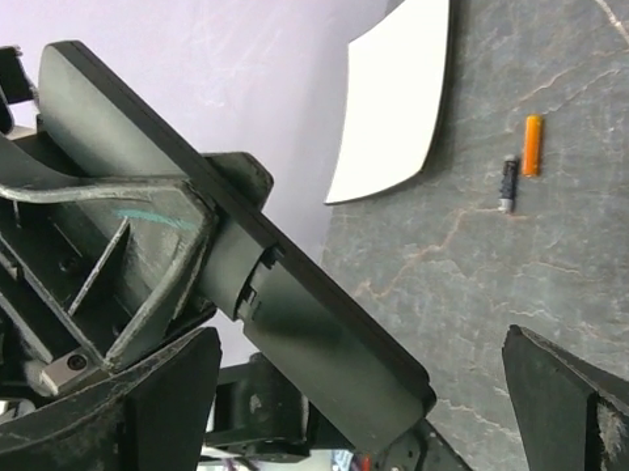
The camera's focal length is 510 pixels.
Prompt: Would the gripper still be short of the small red-orange cylindrical battery after advancing 0.46 m in the direction it points? Return a boolean.
Response: false

Prompt: The gripper needs to line up with the small red-orange cylindrical battery; what side-to-side move does that take?
Response: 0.121 m to the right

